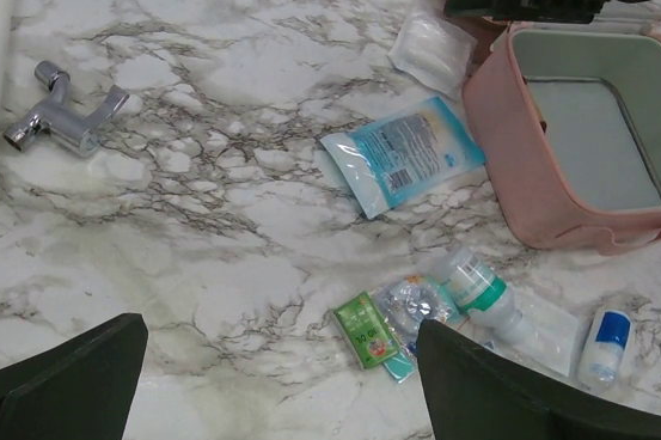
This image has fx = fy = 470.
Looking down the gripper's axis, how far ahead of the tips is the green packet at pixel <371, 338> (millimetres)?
129
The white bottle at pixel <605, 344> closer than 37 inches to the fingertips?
yep
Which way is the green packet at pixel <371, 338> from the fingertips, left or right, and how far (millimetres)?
right: 70
